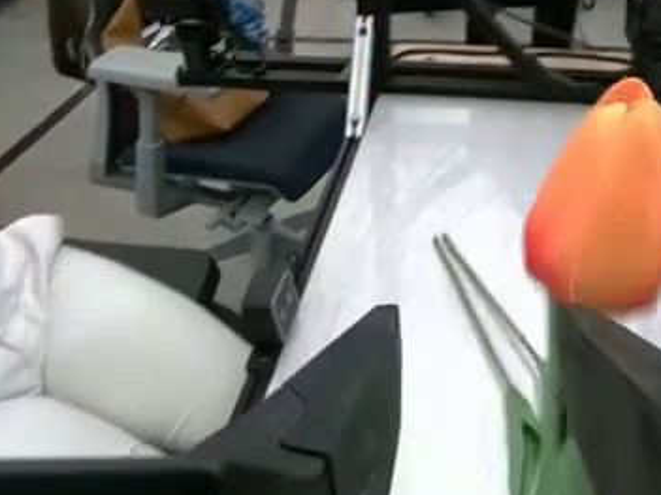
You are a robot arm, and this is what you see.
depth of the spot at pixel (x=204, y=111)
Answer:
Roughly 1310 millimetres from the viewpoint.
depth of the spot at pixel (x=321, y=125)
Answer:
Roughly 1353 millimetres from the viewpoint.
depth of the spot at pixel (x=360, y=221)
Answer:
Roughly 627 millimetres from the viewpoint.
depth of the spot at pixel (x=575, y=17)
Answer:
Roughly 1026 millimetres from the viewpoint.
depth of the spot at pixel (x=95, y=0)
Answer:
Roughly 1246 millimetres from the viewpoint.
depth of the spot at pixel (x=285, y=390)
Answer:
Roughly 74 millimetres from the viewpoint.
